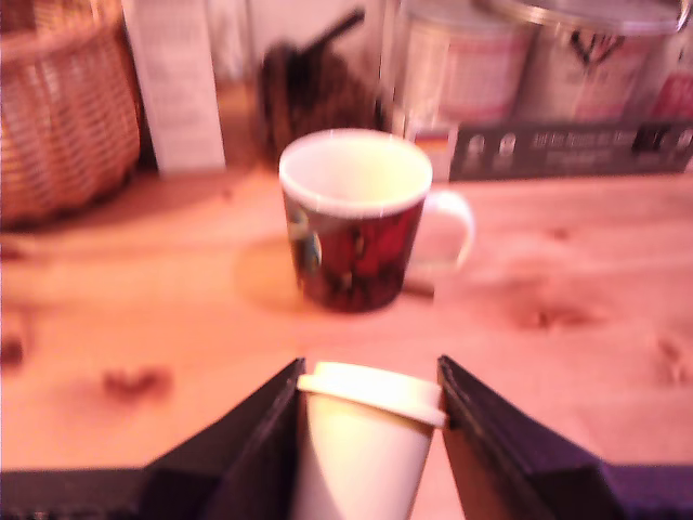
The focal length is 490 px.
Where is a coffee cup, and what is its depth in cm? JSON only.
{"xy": [352, 233], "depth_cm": 24.6}
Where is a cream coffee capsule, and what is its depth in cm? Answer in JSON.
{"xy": [361, 459], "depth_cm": 9.2}
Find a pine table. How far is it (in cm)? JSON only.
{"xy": [606, 282], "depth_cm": 32.2}
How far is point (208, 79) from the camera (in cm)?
36.3
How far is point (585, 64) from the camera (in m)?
0.363
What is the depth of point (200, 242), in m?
0.336
